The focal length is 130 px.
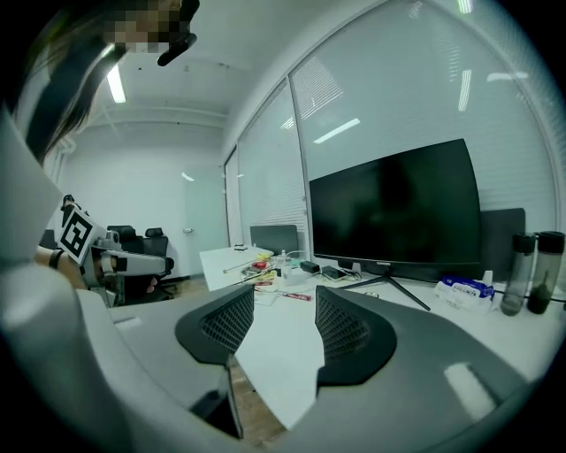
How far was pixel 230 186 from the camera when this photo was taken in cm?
224.6

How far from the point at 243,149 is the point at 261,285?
1752 mm

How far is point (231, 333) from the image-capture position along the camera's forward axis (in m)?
0.067

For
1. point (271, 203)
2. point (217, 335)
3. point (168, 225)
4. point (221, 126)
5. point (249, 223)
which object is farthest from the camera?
point (221, 126)

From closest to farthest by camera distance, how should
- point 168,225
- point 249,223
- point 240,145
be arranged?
1. point 249,223
2. point 240,145
3. point 168,225

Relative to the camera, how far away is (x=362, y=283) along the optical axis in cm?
43.3

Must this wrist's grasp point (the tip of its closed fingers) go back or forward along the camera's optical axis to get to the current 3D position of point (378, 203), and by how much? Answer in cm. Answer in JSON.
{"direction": "forward", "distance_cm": 27.8}

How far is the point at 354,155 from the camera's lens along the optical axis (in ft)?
1.855

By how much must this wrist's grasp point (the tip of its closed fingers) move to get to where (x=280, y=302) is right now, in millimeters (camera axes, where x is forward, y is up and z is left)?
(315, -228, 2)

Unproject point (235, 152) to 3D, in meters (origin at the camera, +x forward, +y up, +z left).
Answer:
(1.979, 1.133, 0.785)

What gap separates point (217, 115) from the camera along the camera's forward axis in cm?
222.3

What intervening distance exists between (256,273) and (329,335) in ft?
2.218

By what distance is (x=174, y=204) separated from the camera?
208.3 cm

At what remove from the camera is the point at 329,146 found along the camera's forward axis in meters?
0.670

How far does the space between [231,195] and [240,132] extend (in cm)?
103.0

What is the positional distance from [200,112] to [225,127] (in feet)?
2.069

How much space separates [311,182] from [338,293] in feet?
1.919

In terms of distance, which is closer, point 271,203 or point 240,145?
point 271,203

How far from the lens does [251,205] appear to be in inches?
59.61

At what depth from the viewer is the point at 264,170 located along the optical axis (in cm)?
123.7

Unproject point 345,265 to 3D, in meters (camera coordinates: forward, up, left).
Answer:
(0.604, -0.220, -0.306)

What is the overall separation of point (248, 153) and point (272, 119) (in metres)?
0.564

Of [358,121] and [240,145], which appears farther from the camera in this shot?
[240,145]

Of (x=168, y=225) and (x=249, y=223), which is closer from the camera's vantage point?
(x=249, y=223)

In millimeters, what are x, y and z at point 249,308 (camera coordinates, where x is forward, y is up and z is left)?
(90, -67, 26)

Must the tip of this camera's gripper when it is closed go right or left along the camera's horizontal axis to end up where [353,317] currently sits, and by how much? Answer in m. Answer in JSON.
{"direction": "right", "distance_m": 0.042}

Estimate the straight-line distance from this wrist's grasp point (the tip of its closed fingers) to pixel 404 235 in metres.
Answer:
0.434
